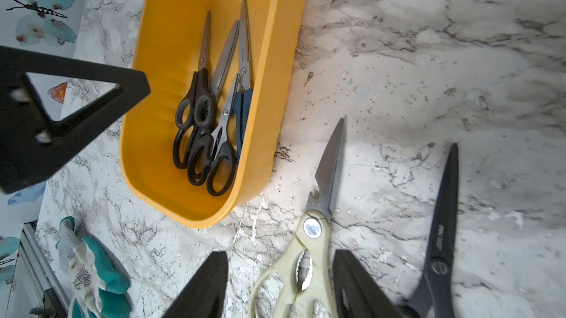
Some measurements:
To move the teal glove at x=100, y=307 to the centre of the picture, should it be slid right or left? right
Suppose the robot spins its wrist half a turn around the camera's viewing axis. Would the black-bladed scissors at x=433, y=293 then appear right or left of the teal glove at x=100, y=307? left
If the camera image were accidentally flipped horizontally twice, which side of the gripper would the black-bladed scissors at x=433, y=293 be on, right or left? right
